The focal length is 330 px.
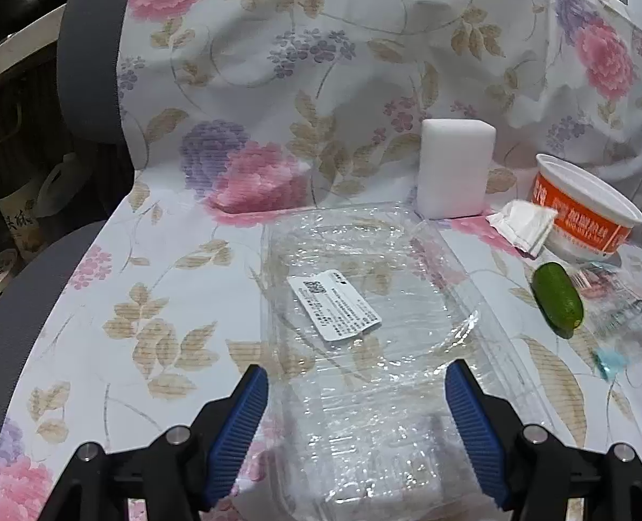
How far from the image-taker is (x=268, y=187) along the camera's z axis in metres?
0.32

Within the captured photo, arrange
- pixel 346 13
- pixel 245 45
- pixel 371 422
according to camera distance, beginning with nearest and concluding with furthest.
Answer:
pixel 371 422
pixel 346 13
pixel 245 45

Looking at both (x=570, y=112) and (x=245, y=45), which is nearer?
(x=245, y=45)

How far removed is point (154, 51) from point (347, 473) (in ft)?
1.23

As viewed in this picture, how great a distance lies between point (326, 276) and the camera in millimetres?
234

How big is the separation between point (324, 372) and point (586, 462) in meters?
0.14

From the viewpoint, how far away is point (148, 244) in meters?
0.29

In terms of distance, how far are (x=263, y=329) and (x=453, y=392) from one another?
0.438 feet

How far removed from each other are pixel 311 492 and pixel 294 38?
32.9 cm

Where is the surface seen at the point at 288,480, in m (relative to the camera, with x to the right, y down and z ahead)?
(-0.018, 0.101, 0.129)

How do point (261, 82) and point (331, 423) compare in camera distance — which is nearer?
point (331, 423)

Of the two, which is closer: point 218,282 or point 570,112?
point 218,282

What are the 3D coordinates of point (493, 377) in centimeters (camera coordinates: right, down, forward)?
(10.0, 6.8, 16.7)

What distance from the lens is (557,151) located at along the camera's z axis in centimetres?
30.9

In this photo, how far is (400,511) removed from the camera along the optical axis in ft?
0.37

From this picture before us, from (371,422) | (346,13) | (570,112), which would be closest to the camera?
(371,422)

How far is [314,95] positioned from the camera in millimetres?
277

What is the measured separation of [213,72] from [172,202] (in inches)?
5.63

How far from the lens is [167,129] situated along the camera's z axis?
302 millimetres

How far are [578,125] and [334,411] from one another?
402 mm

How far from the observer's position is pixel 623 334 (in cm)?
19.6

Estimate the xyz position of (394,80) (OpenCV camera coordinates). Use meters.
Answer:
(0.063, -0.167, 0.268)

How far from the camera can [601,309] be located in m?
0.22
